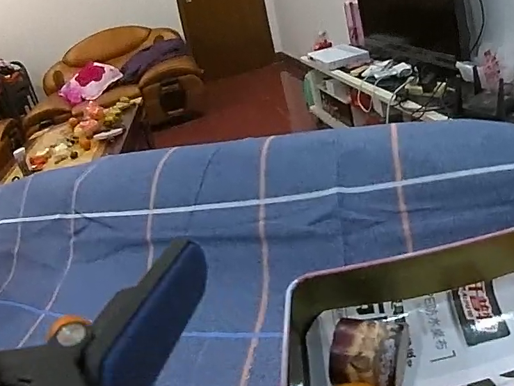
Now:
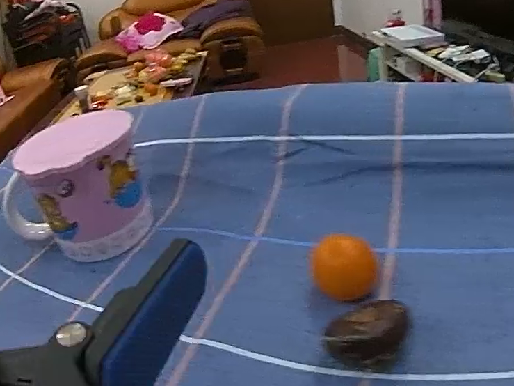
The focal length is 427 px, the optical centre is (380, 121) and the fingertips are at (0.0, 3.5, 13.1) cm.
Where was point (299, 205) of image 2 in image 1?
[78, 281]
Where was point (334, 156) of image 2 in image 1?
[105, 233]
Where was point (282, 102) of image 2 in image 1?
[74, 181]
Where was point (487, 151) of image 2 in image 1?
[226, 222]
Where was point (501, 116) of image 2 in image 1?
[245, 180]
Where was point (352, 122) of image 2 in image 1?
[122, 198]
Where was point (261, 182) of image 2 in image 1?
[59, 259]
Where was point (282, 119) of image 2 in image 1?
[72, 198]
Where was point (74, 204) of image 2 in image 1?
out of view
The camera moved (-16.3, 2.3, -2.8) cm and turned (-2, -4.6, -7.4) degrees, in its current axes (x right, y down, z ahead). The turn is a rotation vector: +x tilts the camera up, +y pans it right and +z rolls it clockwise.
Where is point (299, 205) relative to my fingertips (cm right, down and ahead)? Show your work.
Same point in image 1: (78, 281)
Lens distortion: too large to triangulate
Estimated depth ~ 29.6 cm
Right of the camera ~ -5.8 cm
Down from the camera ~ 6.0 cm
Offset = (right, down, depth) - fingertips = (-5.8, 6.0, 29.6) - (0.0, 3.5, 13.1) = (-5.8, 2.5, 16.5) cm
Between the fingers? no
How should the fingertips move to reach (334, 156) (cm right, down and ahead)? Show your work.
Same point in image 1: (105, 233)
Lens distortion: too large to triangulate
Estimated depth ~ 31.6 cm
Right of the camera = (x - centre x) * depth / focal length = (334 - 380) * 31.6 / 427 = -3.4 cm
Down from the camera = (y - centre y) * depth / focal length = (156 - 121) * 31.6 / 427 = 2.6 cm
Offset = (right, down, depth) - fingertips = (-3.4, 2.6, 31.6) - (0.0, 3.5, 13.1) = (-3.4, -0.9, 18.5) cm
Between the fingers? no
